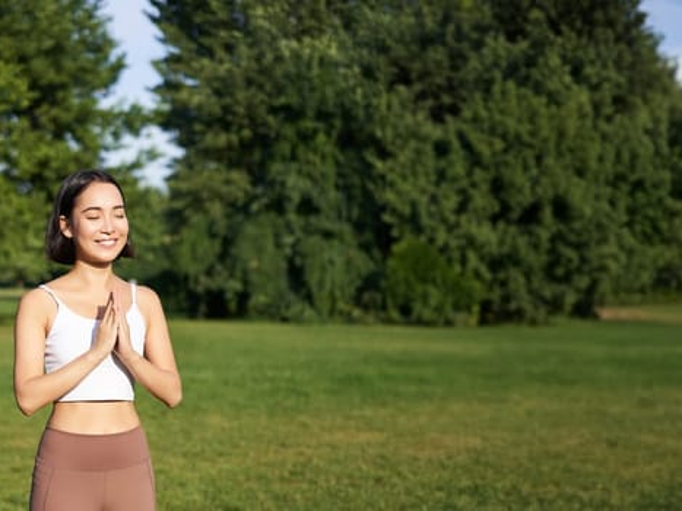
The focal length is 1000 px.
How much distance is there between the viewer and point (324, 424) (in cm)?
1236

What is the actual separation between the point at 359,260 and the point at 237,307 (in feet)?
21.6

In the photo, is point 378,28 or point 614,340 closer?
point 614,340

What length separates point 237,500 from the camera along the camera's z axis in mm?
7996

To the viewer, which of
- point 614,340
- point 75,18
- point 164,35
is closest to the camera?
point 614,340

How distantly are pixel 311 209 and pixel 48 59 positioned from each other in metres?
11.1

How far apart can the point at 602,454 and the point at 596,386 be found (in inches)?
257

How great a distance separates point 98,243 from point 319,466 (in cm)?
663

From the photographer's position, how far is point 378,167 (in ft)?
116

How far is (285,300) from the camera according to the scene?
37187 millimetres

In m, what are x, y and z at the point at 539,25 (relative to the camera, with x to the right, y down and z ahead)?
(7.58, -8.83, 39.28)

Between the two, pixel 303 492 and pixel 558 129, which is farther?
pixel 558 129

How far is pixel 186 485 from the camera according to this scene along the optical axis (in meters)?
8.53

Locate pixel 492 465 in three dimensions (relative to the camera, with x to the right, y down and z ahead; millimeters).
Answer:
(1445, 2009, 9762)

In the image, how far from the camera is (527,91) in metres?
35.8

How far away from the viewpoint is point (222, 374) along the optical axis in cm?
1819

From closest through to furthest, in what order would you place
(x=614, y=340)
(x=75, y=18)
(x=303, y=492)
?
(x=303, y=492) → (x=614, y=340) → (x=75, y=18)

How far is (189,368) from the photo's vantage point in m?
19.3

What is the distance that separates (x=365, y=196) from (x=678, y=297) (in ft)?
87.2

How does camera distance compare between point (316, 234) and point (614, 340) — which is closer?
point (614, 340)

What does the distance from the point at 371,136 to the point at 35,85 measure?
39.8ft

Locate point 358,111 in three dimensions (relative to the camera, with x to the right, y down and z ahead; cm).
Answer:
(62, -525, 3668)

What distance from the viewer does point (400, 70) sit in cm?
3894
